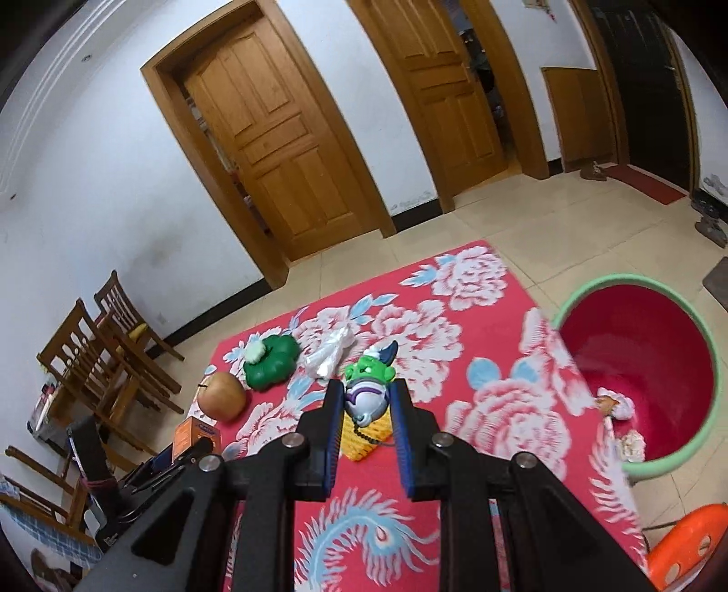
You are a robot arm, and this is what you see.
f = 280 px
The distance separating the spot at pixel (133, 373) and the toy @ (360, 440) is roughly 158.9 centimeters.
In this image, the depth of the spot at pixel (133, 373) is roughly 114.0 centimeters.
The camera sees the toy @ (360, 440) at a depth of 23.6 centimeters.
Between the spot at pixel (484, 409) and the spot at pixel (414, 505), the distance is 10.4 centimeters.
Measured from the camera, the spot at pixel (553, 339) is 23.8 centimeters away.
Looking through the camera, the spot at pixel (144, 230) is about 153.1 centimeters away.
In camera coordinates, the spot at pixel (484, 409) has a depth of 22.5 centimeters.
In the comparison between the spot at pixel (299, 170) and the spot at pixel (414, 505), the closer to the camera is the spot at pixel (414, 505).
